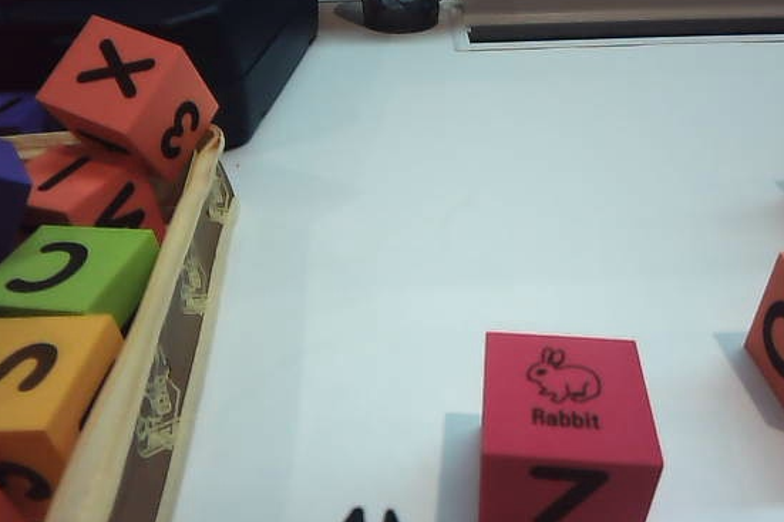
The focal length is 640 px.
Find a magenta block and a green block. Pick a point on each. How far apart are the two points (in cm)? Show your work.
Magenta block: pixel (569, 455), depth ≈ 18.3 cm
Green block: pixel (70, 270), depth ≈ 24.7 cm
Offset in the image plane ≈ 18.4 cm
Depth offset = 24.7 − 18.3 = 6.4 cm
Straight-line distance = √(offset in the image plane² + depth offset²) = √(18.4² + 6.4²) = 19.5 cm
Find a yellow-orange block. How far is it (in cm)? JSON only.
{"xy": [39, 370], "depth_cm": 20.7}
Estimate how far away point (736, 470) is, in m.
0.24
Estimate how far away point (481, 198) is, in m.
0.38
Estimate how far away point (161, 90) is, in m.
0.31
